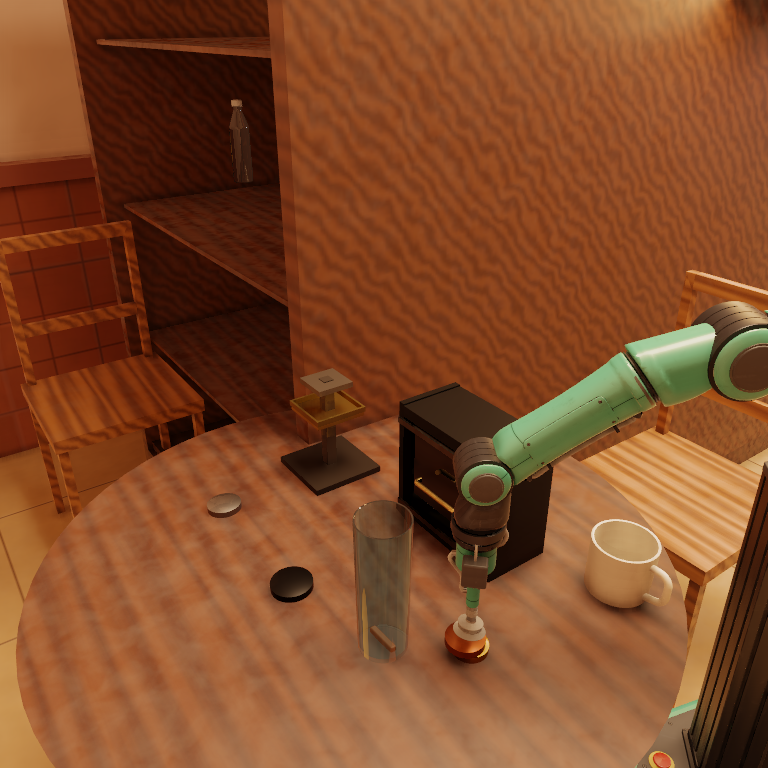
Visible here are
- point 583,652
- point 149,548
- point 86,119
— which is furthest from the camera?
point 86,119

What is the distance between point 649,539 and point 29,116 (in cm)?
251.2

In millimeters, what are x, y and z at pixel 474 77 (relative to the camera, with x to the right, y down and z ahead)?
(173, -585, 1365)

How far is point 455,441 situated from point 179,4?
1846mm

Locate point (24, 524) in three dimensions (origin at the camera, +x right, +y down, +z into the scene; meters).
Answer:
(-1.235, 0.483, 2.458)

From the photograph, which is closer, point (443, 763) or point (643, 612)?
point (443, 763)

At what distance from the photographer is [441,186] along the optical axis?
1.42 meters

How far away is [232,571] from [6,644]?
49.46 inches

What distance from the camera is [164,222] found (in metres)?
2.10

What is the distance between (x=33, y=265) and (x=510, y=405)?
1882 millimetres

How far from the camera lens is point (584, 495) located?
1.31m

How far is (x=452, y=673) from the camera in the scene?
95.1cm

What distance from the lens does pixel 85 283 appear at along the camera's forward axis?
2.77 m

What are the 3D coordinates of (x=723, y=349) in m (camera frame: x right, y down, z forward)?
(0.358, -0.036, 0.755)

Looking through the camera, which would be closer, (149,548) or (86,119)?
(149,548)

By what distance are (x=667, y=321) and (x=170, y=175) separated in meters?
1.65

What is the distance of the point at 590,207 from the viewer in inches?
66.96

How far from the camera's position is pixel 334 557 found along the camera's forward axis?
3.761ft

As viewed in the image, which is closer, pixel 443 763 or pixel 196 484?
pixel 443 763

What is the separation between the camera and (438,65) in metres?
1.31

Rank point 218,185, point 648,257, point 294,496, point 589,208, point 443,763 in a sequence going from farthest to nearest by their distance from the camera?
point 218,185, point 648,257, point 589,208, point 294,496, point 443,763

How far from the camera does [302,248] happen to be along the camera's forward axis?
1286 mm

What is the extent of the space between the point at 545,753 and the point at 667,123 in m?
1.49
